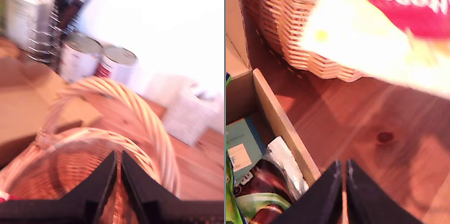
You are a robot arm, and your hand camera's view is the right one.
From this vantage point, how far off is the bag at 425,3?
Roughly 0.206 meters.
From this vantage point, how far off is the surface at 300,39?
Roughly 0.278 meters.
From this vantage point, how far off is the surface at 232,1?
Roughly 0.217 meters.
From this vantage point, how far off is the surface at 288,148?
Roughly 0.249 meters.
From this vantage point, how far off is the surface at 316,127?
Roughly 0.309 meters.
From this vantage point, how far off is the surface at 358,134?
Roughly 0.311 meters.
